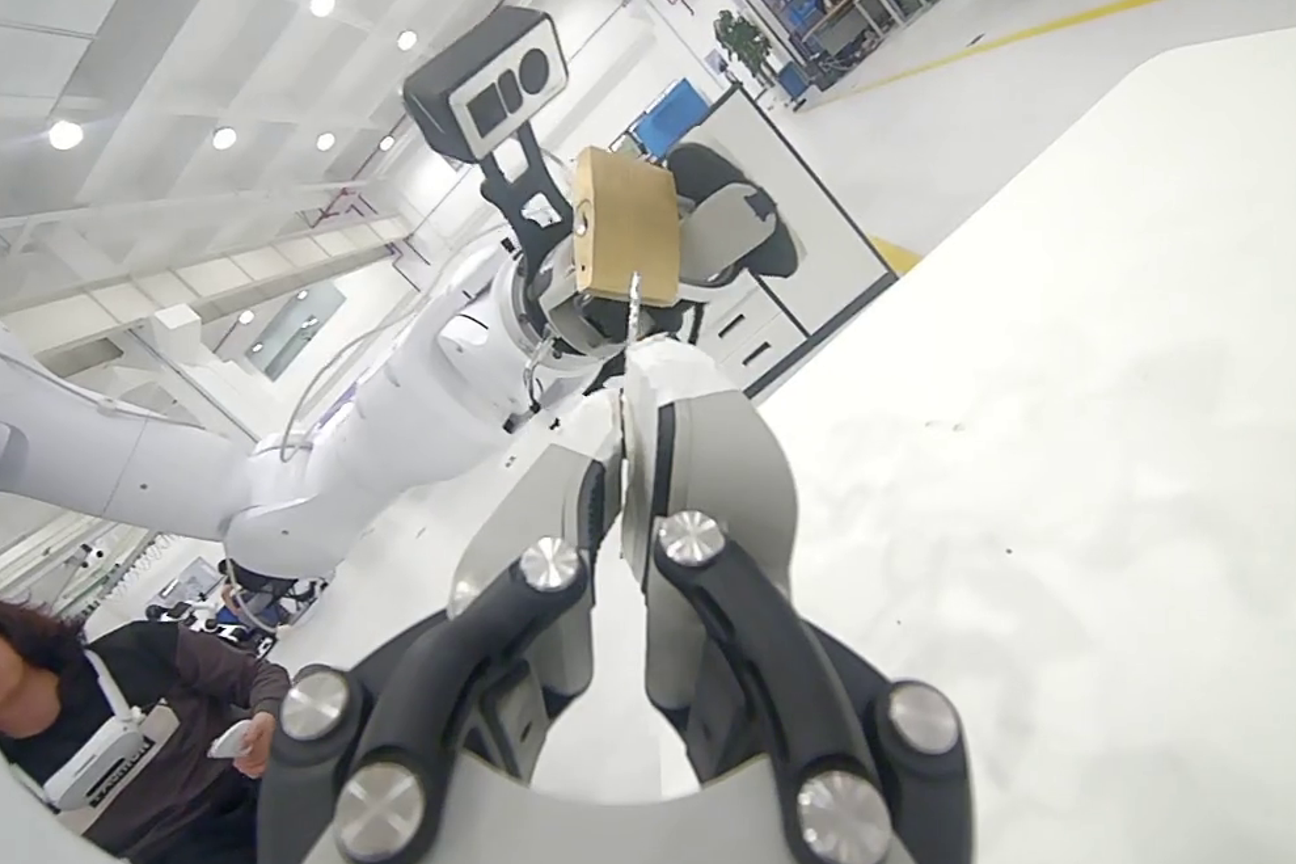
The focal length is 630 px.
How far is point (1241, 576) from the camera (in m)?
0.20
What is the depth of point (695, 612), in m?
0.09
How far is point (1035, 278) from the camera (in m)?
0.40
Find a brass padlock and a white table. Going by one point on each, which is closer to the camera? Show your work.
Brass padlock: pixel (637, 218), depth ≈ 25.4 cm
White table: pixel (1122, 384), depth ≈ 29.5 cm
Comparison: 25.4 < 29.5
Closer: brass padlock
